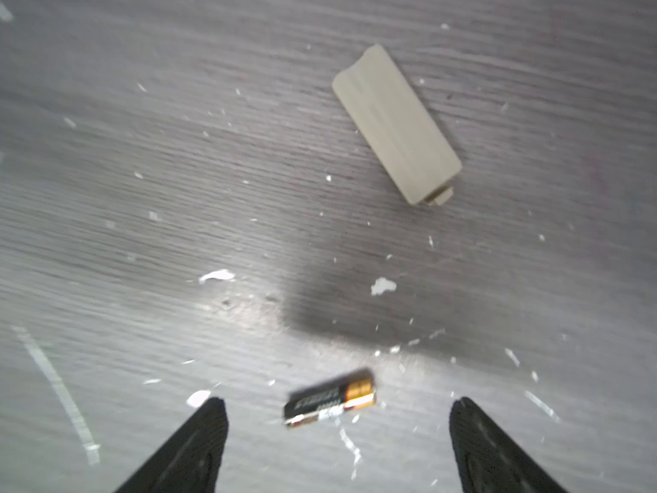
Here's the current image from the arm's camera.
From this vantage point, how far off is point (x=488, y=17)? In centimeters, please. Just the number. 10.6
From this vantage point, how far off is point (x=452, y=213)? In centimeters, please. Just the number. 11.8
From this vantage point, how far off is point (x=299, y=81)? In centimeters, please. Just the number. 11.7
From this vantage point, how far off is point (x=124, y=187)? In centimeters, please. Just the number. 13.2
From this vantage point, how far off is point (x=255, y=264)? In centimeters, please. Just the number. 13.1
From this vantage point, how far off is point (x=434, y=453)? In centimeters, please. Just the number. 13.6
